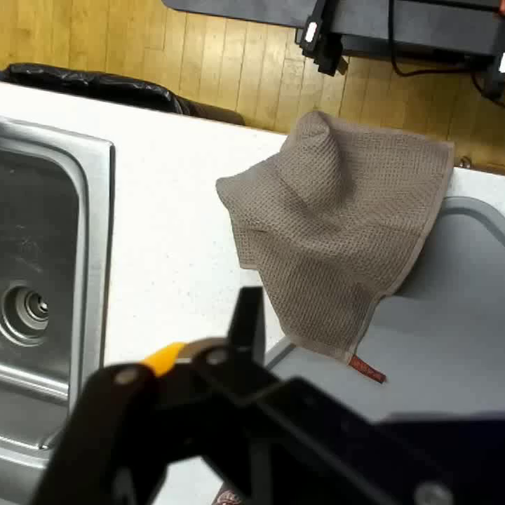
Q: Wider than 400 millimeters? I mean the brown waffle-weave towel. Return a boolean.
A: False
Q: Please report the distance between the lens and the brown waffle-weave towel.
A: 534 millimeters.
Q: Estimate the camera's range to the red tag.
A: 596 millimeters.
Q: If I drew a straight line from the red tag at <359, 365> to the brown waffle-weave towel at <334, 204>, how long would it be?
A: 196 millimeters.
